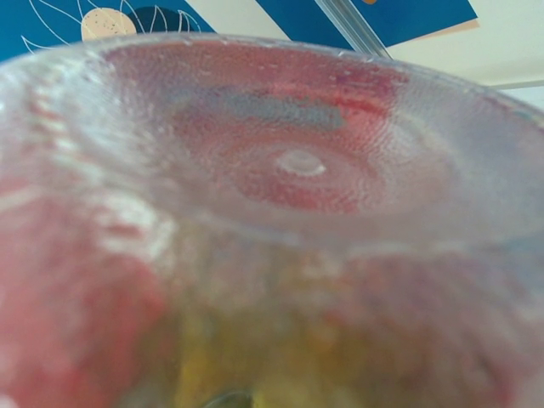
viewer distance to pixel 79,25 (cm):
62
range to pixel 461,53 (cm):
62
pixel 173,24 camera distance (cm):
66
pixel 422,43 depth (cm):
67
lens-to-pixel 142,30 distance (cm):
65
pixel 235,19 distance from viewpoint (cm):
69
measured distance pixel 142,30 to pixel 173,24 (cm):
6
